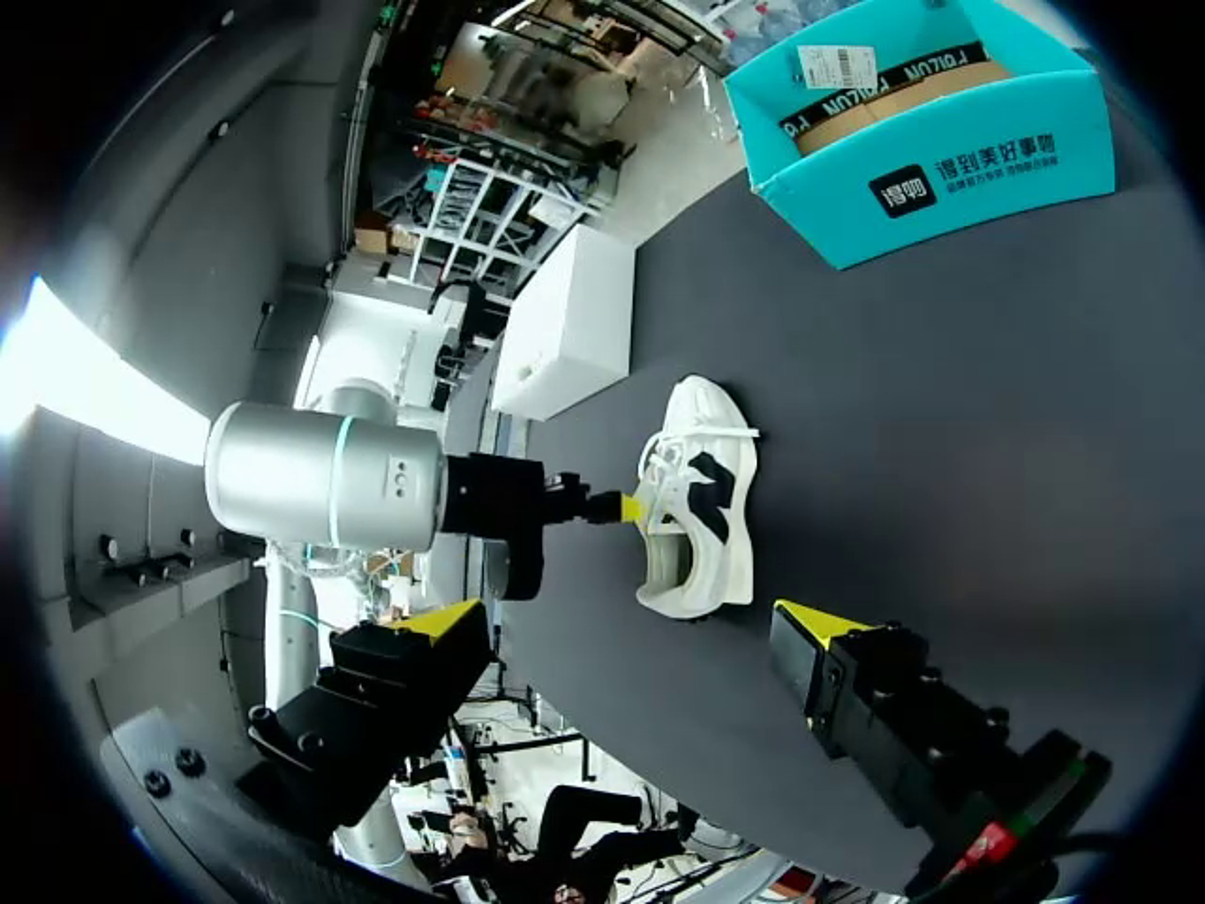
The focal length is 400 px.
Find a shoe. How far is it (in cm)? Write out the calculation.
Pixel: (697, 469)
Endpoints: (635, 495), (744, 499)
Size in the image = √((744 − 635)² + (499 − 495)²) = 109 px
True size ≈ 12.2 cm
Distance from the camera = focal length × true size / size in the image = 400 × 12.2 / 109 = 44.8 cm
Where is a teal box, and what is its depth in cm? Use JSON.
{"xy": [897, 193], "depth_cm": 23.1}
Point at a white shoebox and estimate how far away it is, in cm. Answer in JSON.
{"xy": [567, 339], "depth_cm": 62.0}
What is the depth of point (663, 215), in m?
2.17
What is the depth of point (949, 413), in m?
0.26
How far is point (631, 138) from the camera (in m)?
2.84
